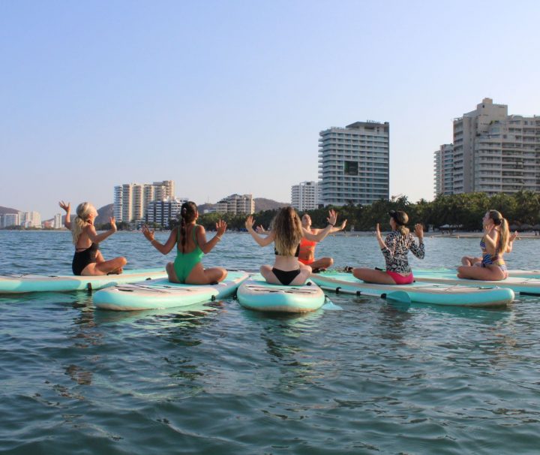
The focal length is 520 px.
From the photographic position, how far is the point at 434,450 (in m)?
3.93

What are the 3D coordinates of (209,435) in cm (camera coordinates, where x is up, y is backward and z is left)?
(-167, -420, 49)

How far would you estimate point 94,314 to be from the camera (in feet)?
30.2

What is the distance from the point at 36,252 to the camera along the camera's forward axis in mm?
39156

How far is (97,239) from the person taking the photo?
11953 millimetres

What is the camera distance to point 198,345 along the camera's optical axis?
702 centimetres

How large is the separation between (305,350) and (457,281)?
23.9 ft

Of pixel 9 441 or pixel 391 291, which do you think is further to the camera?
pixel 391 291

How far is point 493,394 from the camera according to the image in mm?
5156

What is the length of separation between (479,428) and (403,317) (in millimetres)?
5233

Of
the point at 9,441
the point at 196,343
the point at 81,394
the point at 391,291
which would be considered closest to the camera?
the point at 9,441

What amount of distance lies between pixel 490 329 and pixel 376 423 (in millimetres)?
4817

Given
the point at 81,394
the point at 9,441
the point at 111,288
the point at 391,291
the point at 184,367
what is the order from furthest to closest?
1. the point at 391,291
2. the point at 111,288
3. the point at 184,367
4. the point at 81,394
5. the point at 9,441

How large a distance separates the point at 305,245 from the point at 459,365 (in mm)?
8735

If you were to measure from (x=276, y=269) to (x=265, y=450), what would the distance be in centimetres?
689

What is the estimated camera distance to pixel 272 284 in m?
11.0

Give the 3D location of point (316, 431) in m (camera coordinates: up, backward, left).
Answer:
(-1.66, -4.26, -0.38)

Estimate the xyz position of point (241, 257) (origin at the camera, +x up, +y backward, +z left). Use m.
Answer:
(-1.98, -33.94, 1.88)

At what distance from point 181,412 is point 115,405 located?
62 cm

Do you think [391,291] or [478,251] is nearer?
[391,291]

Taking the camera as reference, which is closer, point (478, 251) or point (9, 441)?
point (9, 441)

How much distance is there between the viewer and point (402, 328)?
8539 millimetres

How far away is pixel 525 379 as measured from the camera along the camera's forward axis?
5.62 metres
